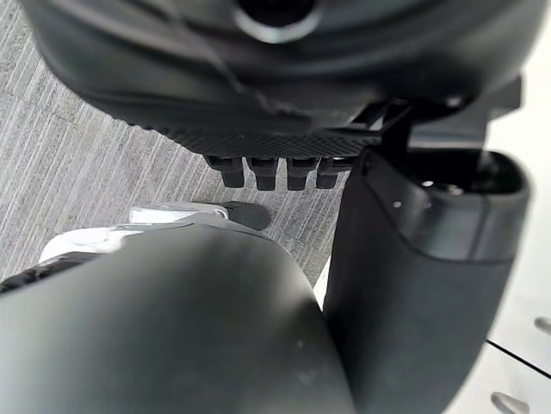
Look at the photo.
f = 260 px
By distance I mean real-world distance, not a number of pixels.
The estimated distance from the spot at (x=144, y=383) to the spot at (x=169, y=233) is 57 millimeters.
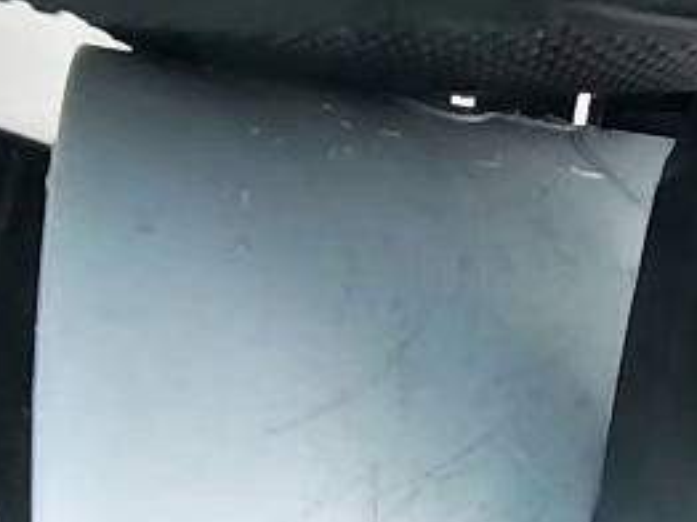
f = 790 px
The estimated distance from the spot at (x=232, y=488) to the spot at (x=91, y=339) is 19 millimeters.
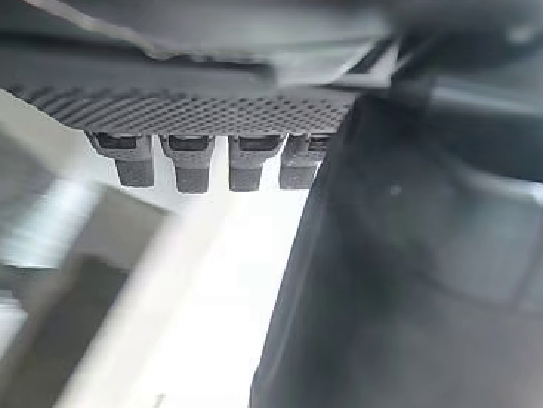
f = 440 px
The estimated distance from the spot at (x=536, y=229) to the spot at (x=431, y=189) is 10 millimeters.
